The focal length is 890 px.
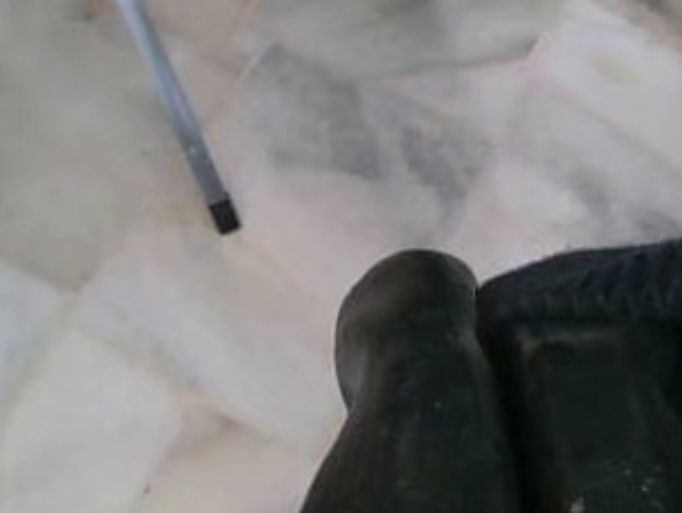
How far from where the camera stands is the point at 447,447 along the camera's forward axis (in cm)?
6.2

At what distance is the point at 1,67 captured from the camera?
2.989ft

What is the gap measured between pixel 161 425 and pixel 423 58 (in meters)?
0.434

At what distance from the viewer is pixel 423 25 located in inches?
35.82

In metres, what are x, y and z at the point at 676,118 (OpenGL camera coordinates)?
(0.329, 0.135, -0.851)

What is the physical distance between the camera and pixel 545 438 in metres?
0.063

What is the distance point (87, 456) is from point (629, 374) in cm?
74.4

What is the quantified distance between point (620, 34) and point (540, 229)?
0.241 meters

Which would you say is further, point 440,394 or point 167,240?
point 167,240

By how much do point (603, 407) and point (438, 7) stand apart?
90.0 cm

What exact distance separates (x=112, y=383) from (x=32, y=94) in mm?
312

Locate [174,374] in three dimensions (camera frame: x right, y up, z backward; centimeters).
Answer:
(-14.2, -10.2, -77.7)

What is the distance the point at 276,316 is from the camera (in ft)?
2.602

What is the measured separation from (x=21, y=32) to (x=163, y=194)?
0.245 m

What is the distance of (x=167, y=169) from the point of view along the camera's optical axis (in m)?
0.857

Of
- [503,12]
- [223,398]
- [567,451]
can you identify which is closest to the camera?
[567,451]

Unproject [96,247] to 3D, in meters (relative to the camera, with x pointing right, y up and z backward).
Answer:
(-0.221, 0.007, -0.829)

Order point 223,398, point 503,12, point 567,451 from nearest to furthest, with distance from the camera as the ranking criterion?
1. point 567,451
2. point 223,398
3. point 503,12

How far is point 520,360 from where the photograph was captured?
0.231 feet

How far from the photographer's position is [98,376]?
0.782 meters

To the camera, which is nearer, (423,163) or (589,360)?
(589,360)

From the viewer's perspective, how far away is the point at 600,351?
0.069 meters

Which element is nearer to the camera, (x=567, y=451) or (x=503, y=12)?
(x=567, y=451)
